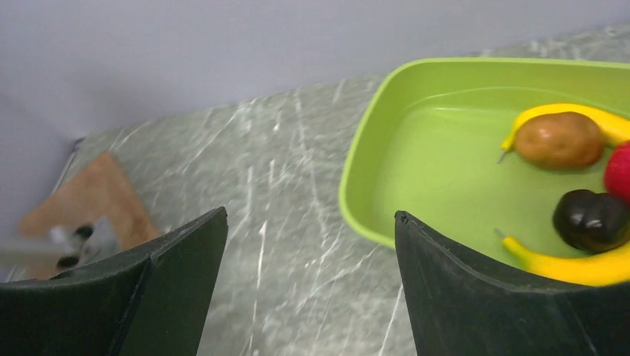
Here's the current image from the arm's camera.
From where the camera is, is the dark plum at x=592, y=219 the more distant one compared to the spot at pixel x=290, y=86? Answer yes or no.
no
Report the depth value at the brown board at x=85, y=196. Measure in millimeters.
620 mm
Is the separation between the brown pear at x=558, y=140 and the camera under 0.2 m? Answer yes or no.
no
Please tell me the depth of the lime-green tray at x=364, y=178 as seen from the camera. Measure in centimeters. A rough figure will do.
42 cm
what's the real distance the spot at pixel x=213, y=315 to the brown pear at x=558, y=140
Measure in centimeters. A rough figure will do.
47 cm
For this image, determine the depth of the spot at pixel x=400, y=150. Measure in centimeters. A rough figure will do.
47 cm
